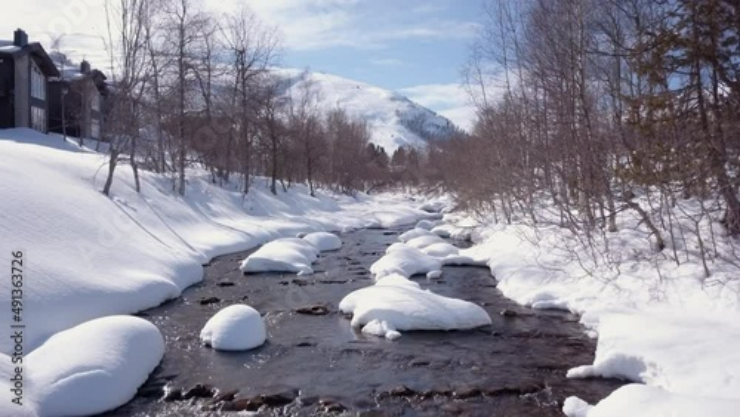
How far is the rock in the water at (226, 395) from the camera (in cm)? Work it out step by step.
Opposite edges: (212, 398), (237, 393)
Actual span ≈ 37.0 cm
Apparent span = √((237 − 212)² + (398 − 393)²) = 25 px
Focal length ≈ 550 px
Distance from the camera = focal length × actual span / apparent span = 550 × 37.0 / 25 = 814.0 cm
